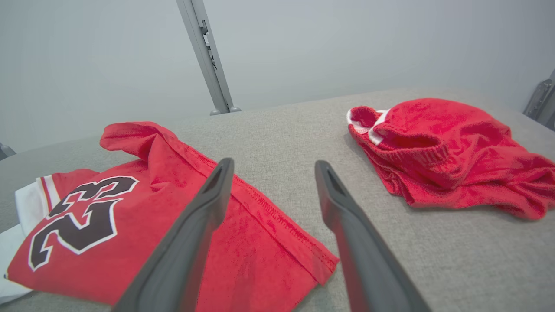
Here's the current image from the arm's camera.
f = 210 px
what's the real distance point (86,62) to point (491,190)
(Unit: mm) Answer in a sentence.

The segment joining point (86,62) and point (491,190) has a length of 940 mm.

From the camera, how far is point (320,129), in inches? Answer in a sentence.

In camera coordinates, point (320,129) has a depth of 11.8 in.

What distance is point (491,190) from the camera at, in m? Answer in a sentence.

Point (491,190) sits 0.168 m from the camera.

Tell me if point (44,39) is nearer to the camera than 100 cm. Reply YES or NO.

YES

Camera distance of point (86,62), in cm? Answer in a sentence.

Point (86,62) lies at roughly 62.9 cm from the camera.

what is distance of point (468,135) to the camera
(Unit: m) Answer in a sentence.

The z-distance from the camera to point (468,135) is 0.195 m.

